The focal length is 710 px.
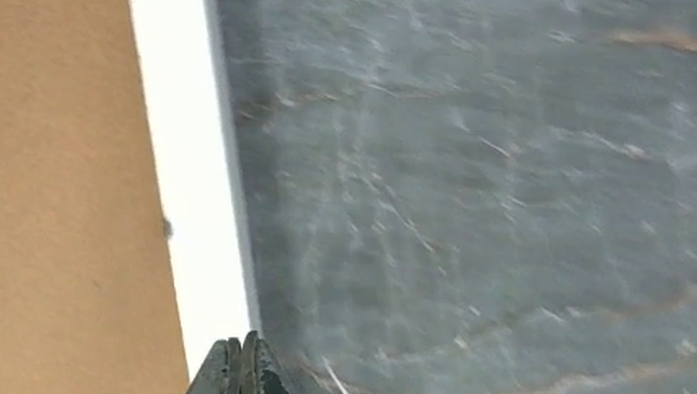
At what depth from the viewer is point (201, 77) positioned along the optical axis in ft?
0.60

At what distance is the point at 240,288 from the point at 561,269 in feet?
0.30

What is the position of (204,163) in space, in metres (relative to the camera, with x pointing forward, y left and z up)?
(0.184, 0.038, 0.009)

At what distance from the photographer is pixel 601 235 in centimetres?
20.6

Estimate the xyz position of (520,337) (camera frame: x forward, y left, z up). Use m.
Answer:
(0.208, -0.049, -0.041)

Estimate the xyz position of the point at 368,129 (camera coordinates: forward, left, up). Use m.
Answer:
(0.199, -0.005, 0.018)

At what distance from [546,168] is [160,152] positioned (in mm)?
105

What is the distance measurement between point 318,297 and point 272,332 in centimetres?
1.7

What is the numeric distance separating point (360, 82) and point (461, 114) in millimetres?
29

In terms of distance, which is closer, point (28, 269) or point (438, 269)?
point (28, 269)

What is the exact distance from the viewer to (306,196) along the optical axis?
0.20 m

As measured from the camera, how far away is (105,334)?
18.4 centimetres

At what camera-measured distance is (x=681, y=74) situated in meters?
0.20

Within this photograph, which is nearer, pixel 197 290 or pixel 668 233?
pixel 197 290

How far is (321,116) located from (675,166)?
96 millimetres

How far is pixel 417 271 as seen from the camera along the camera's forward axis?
0.20 metres

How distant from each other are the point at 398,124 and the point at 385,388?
3.01 inches

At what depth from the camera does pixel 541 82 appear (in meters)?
0.20

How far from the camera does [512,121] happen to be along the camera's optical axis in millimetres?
202

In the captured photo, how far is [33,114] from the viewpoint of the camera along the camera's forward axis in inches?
6.99
